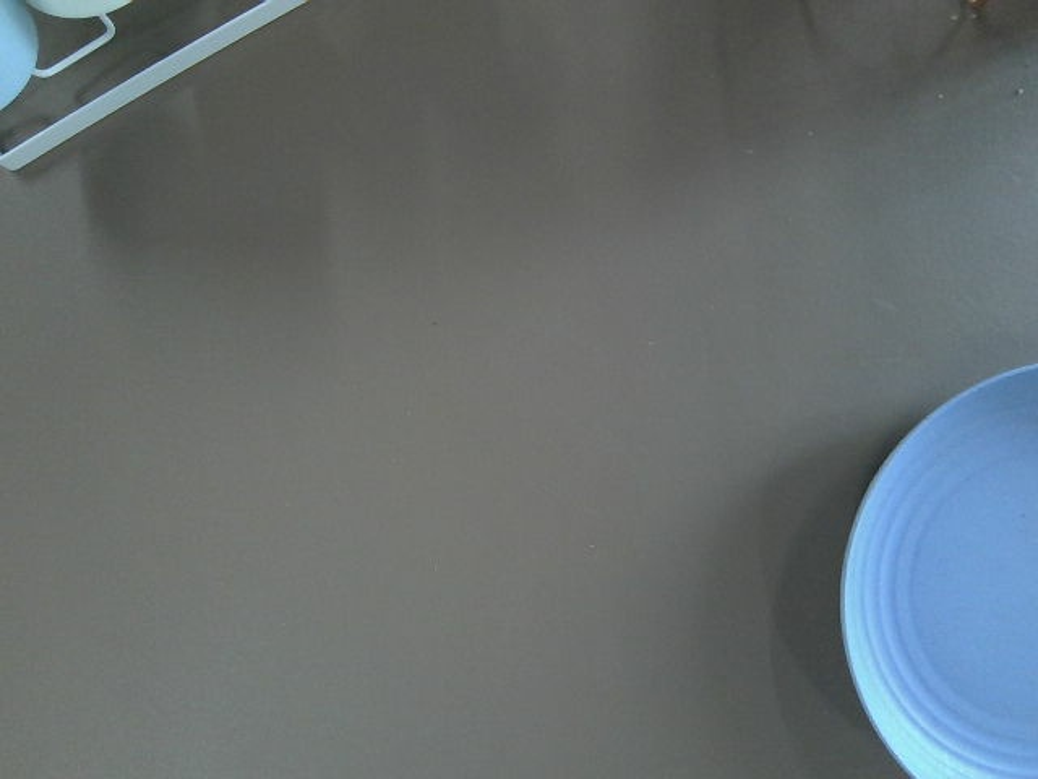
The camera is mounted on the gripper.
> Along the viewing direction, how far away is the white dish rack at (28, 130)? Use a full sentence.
The estimated depth of the white dish rack at (28, 130) from the camera is 0.375 m.
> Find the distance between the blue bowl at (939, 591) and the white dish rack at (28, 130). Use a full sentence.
Measured point to point, the blue bowl at (939, 591) and the white dish rack at (28, 130) are 0.507 m apart.
